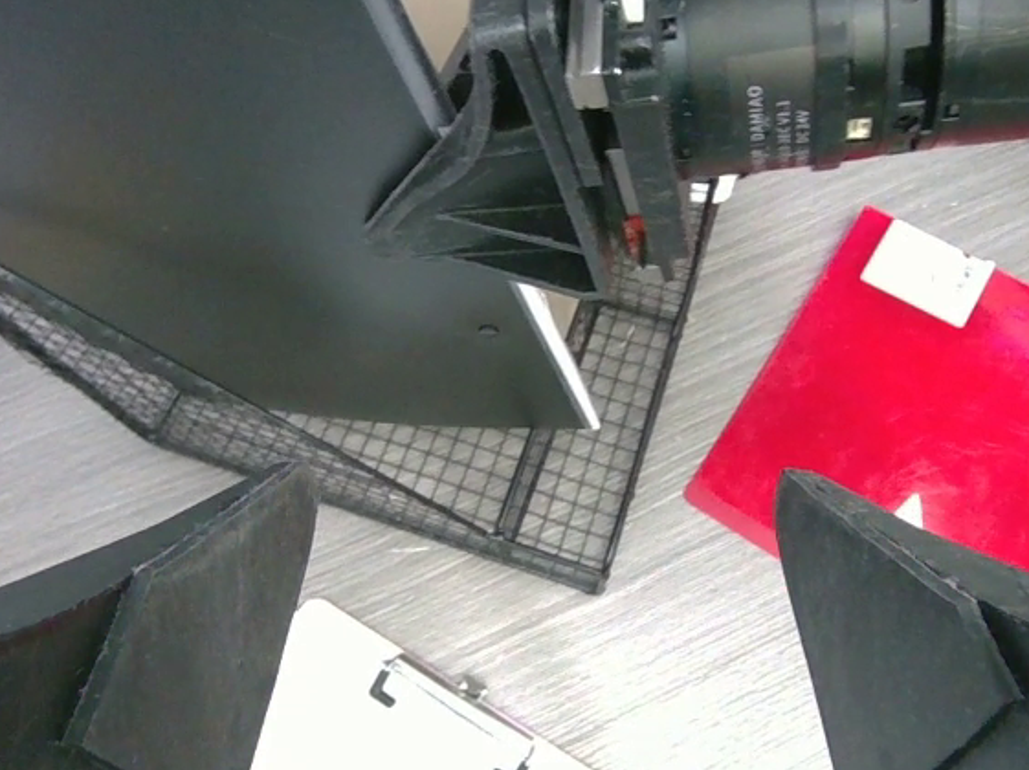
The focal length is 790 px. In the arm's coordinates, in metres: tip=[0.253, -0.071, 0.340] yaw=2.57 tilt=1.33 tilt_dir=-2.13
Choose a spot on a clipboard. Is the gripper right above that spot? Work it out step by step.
Clipboard: pixel (386, 739)
Going straight down, the gripper lands at: (570, 677)
Offset right in the image: about -0.099 m
Offset up in the image: about -0.033 m
Image right, in the arm's axes = (cos(yaw), sin(yaw)) = (cos(2.57), sin(2.57)) = (-0.841, 0.541)
Image up, in the arm's axes = (-sin(yaw), cos(yaw)) = (-0.541, -0.841)
Move = offset right * image right + offset up * image up = -0.099 * (-0.841, 0.541) + (-0.033) * (-0.541, -0.841) = (0.101, -0.026) m
Target = tip + move = (0.253, -0.071) + (0.101, -0.026) = (0.354, -0.097) m
Distance to move = sqrt(0.101^2 + (-0.026)^2) = 0.104 m
Lined up (within 0.02 m)? 0.104 >= 0.02, so no
